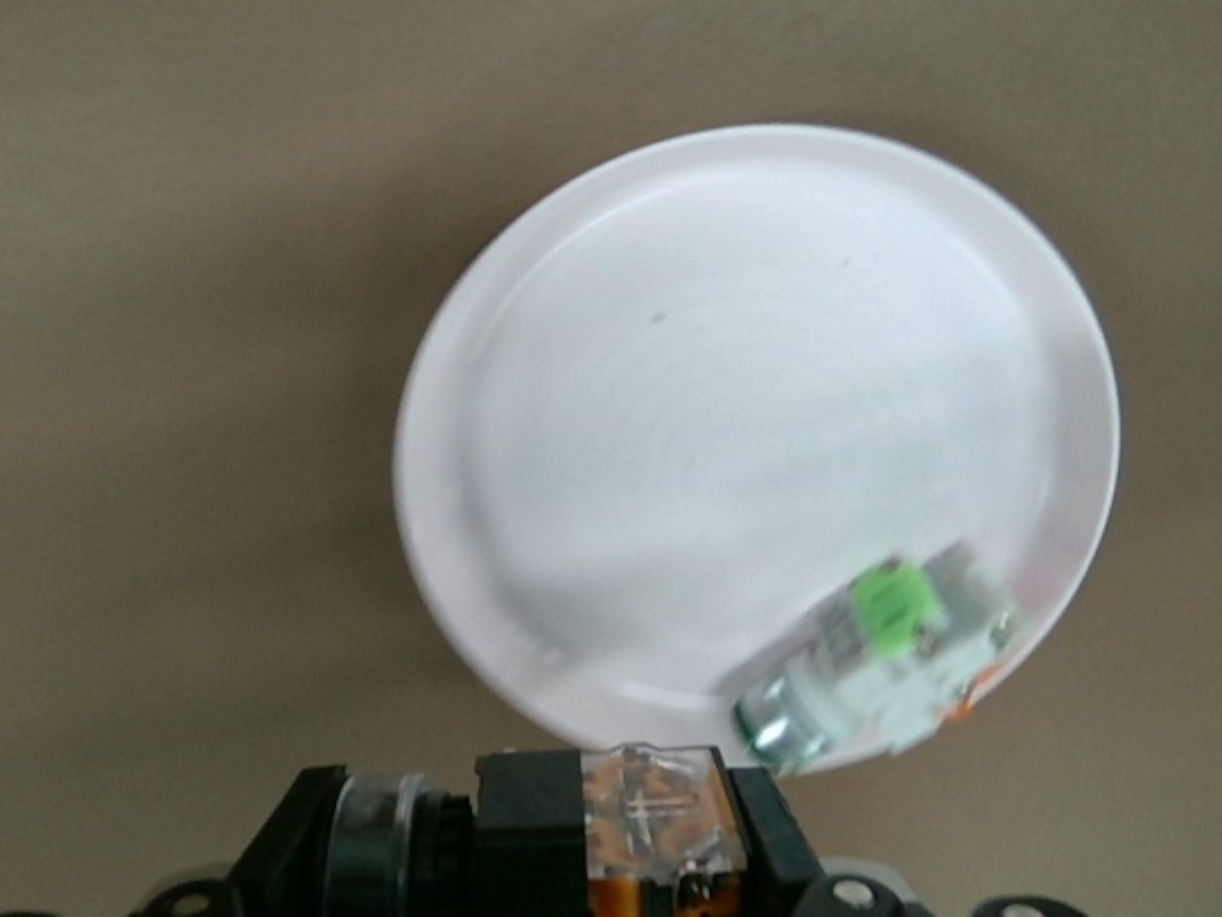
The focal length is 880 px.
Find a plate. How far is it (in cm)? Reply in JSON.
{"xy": [762, 362], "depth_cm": 23.2}
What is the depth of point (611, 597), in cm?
26.2
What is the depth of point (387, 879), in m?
0.13
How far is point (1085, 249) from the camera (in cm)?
21.7
